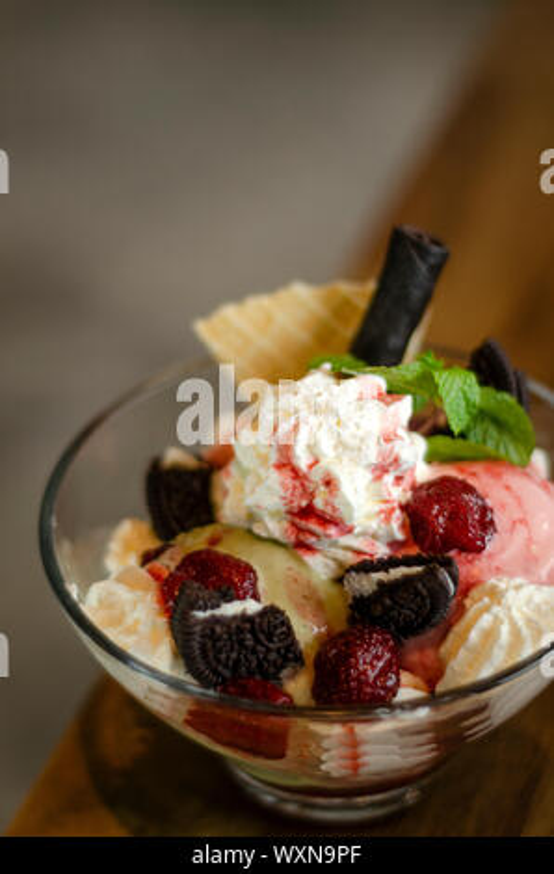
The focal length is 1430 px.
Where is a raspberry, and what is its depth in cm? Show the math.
Location: (211, 575)
Edges: (162, 581), (255, 573)
Apparent span = √((255 - 162)² + (581 - 573)²) = 93 px
Actual span ≈ 2.4 cm
Distance = focal length × actual span / apparent span = 1430 × 2.4 / 93 = 36.9 cm
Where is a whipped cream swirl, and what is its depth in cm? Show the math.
Location: (324, 467)
Edges: (218, 517), (408, 430)
Apparent span = √((408 - 218)² + (517 - 430)²) = 209 px
Actual span ≈ 5.5 cm
Distance = focal length × actual span / apparent span = 1430 × 5.5 / 209 = 37.6 cm
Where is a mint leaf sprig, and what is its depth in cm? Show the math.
Location: (460, 406)
Edges: (320, 356), (534, 447)
Apparent span = √((534 - 320)² + (447 - 356)²) = 233 px
Actual span ≈ 6.4 cm
Distance = focal length × actual span / apparent span = 1430 × 6.4 / 233 = 39.3 cm
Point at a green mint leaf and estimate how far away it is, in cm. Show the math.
Location: (502, 426)
Edges: (480, 389), (528, 462)
Apparent span = √((528 - 480)² + (462 - 389)²) = 87 px
Actual span ≈ 2.4 cm
Distance = focal length × actual span / apparent span = 1430 × 2.4 / 87 = 39.4 cm
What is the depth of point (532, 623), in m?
0.350
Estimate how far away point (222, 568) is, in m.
0.363
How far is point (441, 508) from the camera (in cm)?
37.1
